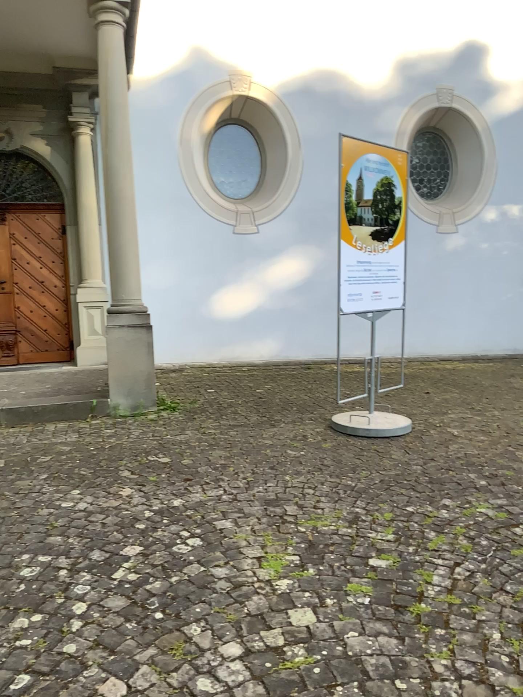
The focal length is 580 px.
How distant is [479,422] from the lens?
15.5ft

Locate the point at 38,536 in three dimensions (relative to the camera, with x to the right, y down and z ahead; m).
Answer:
(-1.05, 0.92, 2.73)

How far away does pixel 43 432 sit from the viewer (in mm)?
4590

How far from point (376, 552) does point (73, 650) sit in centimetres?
132

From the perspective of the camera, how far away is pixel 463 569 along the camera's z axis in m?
2.44

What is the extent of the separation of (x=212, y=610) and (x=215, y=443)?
6.77 feet

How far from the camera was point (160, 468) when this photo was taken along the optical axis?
3.68 meters

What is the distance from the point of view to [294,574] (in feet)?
7.89

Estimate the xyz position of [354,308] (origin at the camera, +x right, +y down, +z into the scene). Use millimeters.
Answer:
(754, -267, 4648)

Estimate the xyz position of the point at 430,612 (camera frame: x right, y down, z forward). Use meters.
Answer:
(0.63, 1.01, 2.15)

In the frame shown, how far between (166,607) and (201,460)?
5.52ft

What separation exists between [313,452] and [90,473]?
4.89 feet

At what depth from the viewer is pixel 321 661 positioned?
6.18 feet

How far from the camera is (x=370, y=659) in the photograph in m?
1.89

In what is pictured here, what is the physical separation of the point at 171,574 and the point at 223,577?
216 mm

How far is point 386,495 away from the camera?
10.7 feet

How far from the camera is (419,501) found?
318 cm
